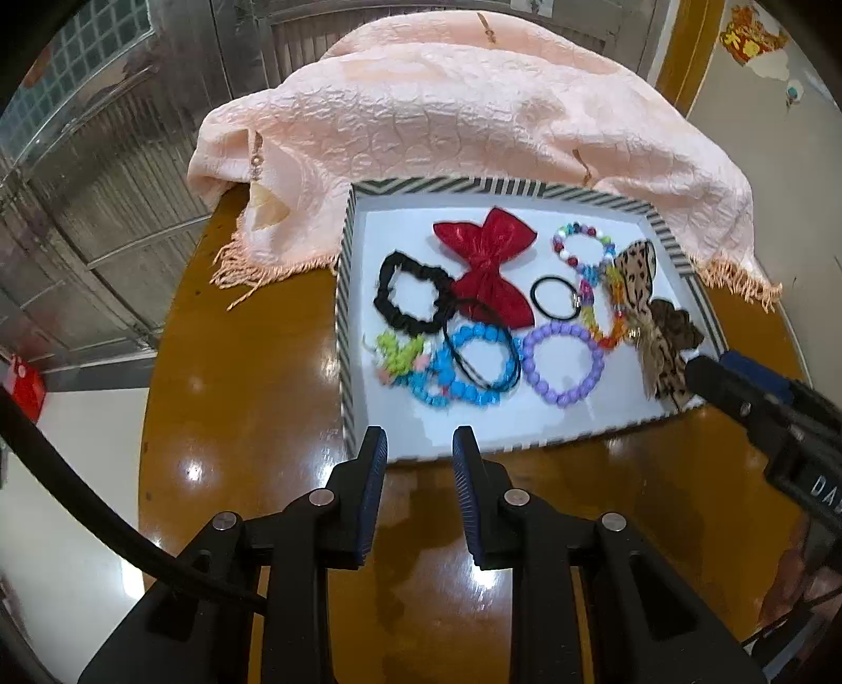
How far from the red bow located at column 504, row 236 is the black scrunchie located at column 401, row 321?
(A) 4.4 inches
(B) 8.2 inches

A

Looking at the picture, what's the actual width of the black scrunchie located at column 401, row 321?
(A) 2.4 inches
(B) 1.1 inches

A

